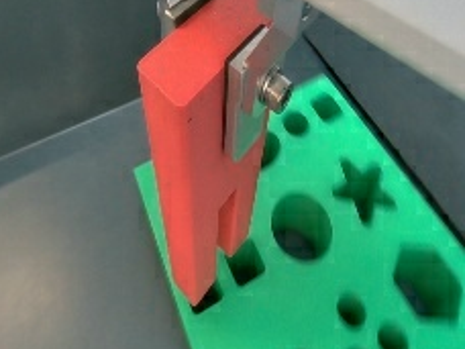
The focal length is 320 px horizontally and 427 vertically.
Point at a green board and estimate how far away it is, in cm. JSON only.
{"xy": [341, 309], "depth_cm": 25.8}
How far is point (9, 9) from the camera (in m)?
0.32
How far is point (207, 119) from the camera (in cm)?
11.7
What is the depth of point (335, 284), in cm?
25.3
